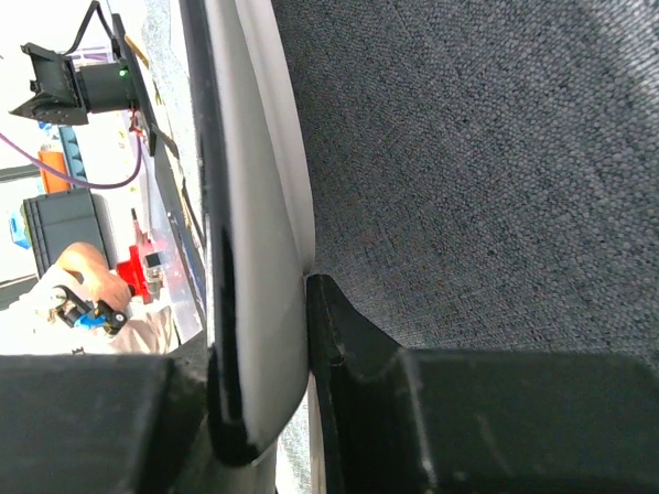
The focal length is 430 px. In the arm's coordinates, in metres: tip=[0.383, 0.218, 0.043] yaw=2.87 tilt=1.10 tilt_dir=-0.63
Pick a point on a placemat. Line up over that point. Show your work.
Placemat: at (483, 130)
Where the gripper would land: (364, 257)
Error right in the image: about 0.041 m
Error up in the image: about 0.062 m
Image right, in the arm's axes = (cos(yaw), sin(yaw)) = (cos(2.87), sin(2.87)) = (-0.963, 0.268)
Image up, in the arm's axes = (-sin(yaw), cos(yaw)) = (-0.268, -0.963)
Move = error right * image right + error up * image up = 0.041 * (-0.963, 0.268) + 0.062 * (-0.268, -0.963) = (-0.056, -0.049) m
Target = tip + move = (0.383, 0.218) + (-0.056, -0.049) = (0.327, 0.169) m
Distance to move = sqrt((-0.056)^2 + (-0.049)^2) = 0.074 m
Lined up before the move (within 0.02 m)? 0.074 >= 0.02, so no
